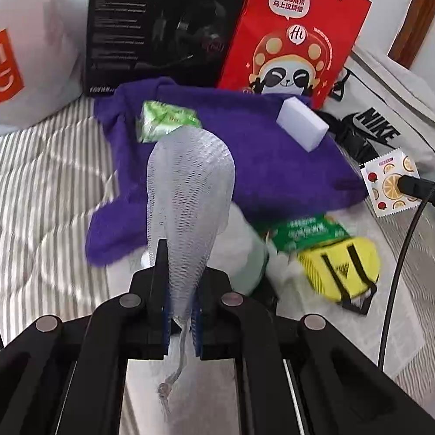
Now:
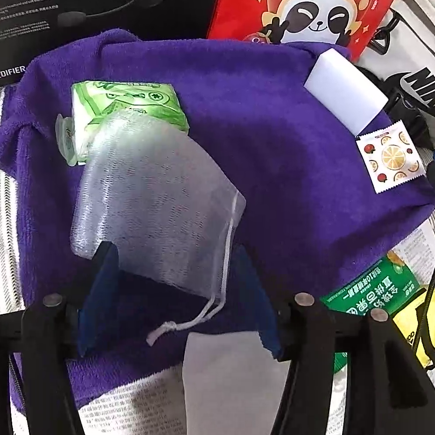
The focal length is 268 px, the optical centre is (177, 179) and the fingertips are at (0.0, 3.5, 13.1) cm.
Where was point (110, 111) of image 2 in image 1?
[163, 117]
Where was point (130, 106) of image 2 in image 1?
[174, 116]
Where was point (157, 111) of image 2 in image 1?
[187, 120]
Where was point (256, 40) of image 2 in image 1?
[246, 91]
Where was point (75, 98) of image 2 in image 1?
[144, 108]
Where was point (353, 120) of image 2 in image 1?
[306, 143]
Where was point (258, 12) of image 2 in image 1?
[247, 74]
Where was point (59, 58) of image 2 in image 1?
[135, 86]
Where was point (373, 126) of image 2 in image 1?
[320, 146]
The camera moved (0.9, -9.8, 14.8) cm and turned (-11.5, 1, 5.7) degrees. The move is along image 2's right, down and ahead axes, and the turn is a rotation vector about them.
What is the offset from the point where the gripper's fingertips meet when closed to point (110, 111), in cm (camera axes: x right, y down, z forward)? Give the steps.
Match in image 1: (163, 117)
Lens distortion: small
With the camera's turn undone = (163, 117) rotated by (11.5, -1, -5.7) degrees = (148, 59)
Shift in y = 59 - 111 = -52 px
Pixels from centre = 59 - 179 = -120 px
Depth = (focal length · move down - pixels from centre · move ahead) / shift = (268 · (-9.8) - (-120) · 14.8) / (-52) = (-2626.4 - (-1776)) / (-52) = -850.4 / (-52) = 16.4 cm
Right of the camera ≈ -4.3 cm
Down from the camera ≈ -4.3 cm
Offset = (right, down, depth) - fingertips = (-4.3, -4.3, 16.4) - (0.0, 3.5, 13.1) = (-4.3, -7.8, 3.3) cm
If I closed now, would that point be between the fingertips? no
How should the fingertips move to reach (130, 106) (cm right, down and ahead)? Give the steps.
Match in image 1: (174, 116)
Lens distortion: small
With the camera's turn undone = (174, 116) rotated by (11.5, -1, -5.7) degrees = (159, 57)
Shift in y = 57 - 106 = -49 px
Pixels from centre = 57 - 179 = -122 px
Depth = (focal length · move down - pixels from centre · move ahead) / shift = (268 · (-9.8) - (-122) · 14.8) / (-49) = (-2626.4 - (-1805.6)) / (-49) = -820.8 / (-49) = 16.8 cm
Right of the camera ≈ -3.1 cm
Down from the camera ≈ -4.7 cm
Offset = (right, down, depth) - fingertips = (-3.1, -4.7, 16.8) - (0.0, 3.5, 13.1) = (-3.1, -8.2, 3.7) cm
If I closed now, would that point be between the fingertips? no
